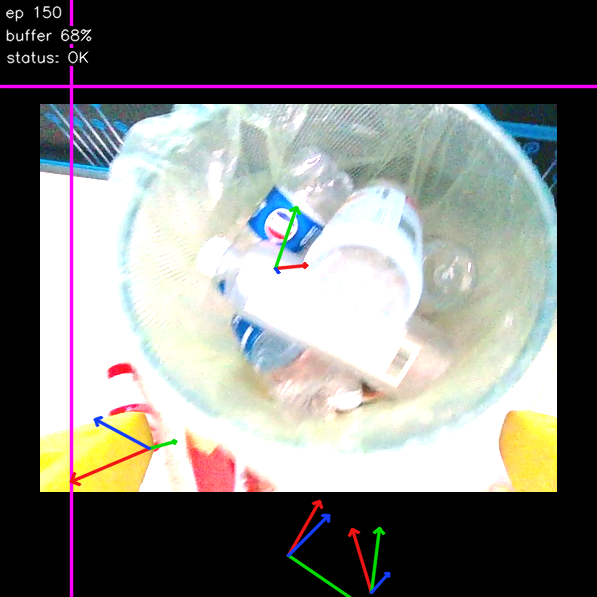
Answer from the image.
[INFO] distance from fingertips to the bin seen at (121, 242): 7 inches.
